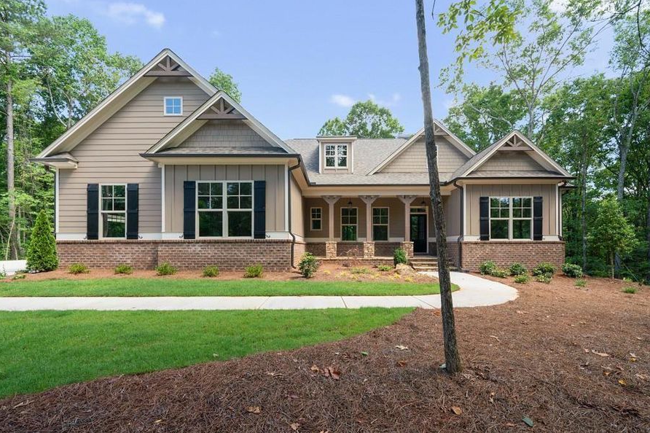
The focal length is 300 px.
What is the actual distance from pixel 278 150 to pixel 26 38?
20213 mm

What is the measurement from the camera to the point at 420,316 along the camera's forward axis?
513 centimetres

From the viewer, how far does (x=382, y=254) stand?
14.8 meters

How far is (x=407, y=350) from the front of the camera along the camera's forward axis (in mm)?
3506

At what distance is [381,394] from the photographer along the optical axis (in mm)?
2582

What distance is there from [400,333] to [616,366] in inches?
90.0

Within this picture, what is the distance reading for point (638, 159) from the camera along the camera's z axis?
736 inches

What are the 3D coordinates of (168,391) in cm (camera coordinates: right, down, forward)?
(-136, 152, 264)

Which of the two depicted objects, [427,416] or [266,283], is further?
[266,283]

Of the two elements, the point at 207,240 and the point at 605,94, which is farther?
the point at 605,94

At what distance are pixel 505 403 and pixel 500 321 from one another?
109 inches

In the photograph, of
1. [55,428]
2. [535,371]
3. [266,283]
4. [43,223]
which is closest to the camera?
[55,428]

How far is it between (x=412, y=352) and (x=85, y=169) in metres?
12.9

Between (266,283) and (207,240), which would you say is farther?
(207,240)

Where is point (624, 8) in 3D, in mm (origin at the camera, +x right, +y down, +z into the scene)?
(5280, -3663, 5357)

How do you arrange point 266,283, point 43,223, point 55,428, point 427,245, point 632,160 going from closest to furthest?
point 55,428 < point 266,283 < point 43,223 < point 427,245 < point 632,160

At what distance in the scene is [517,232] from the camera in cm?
1202

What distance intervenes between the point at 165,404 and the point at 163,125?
11.3 meters

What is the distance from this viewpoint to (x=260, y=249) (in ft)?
33.5

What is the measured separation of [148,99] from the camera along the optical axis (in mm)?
11370

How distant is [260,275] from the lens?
31.0 ft

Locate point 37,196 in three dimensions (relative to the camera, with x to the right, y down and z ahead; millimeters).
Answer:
(-20148, -1403, 21284)

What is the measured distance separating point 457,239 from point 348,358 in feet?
34.1
